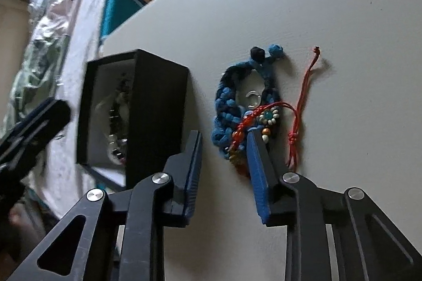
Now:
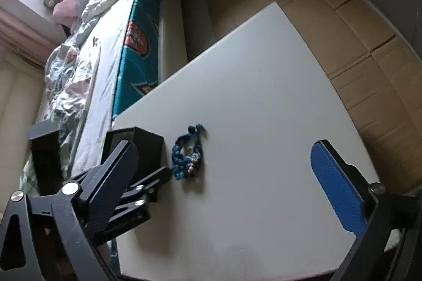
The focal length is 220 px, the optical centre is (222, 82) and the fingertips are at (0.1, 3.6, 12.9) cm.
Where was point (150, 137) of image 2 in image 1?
[167, 67]
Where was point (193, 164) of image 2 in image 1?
[266, 129]
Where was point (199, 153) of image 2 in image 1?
[277, 105]
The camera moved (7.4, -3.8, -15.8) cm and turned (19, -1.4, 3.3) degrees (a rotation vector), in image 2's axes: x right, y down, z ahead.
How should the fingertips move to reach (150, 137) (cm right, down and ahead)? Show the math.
Match in image 1: (167, 67)
Lens distortion: too large to triangulate
Depth by eye ≈ 32.8 cm
Right of the camera ≈ -11.5 cm
Down from the camera ≈ 8.8 cm
From the fingertips = (right, down, depth) - fingertips = (-11.5, 8.8, 32.8) - (0.1, 3.6, 12.9) = (-11.6, 5.2, 19.9) cm
Between the fingers? no
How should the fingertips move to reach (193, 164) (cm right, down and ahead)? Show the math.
Match in image 1: (266, 129)
Lens distortion: small
Without the rotation = (266, 129) rotated by (-19, 1.4, -3.3) degrees = (284, 212)
Parallax in x = 284 - 193 = 91 px
Pixels from centre = 284 - 222 = 62 px
Depth = (focal length * move right - pixels from centre * move ahead) / parallax = (220 * 7.4 - 62 * (-15.8)) / 91 = (1628 - (-979.6)) / 91 = 2607.6 / 91 = 28.7 cm
Right of the camera ≈ -4.0 cm
Down from the camera ≈ 11.3 cm
From the fingertips = (right, down, depth) - fingertips = (-4.0, 11.3, 28.7) - (0.1, 3.6, 12.9) = (-4.1, 7.7, 15.8) cm
Between the fingers? no
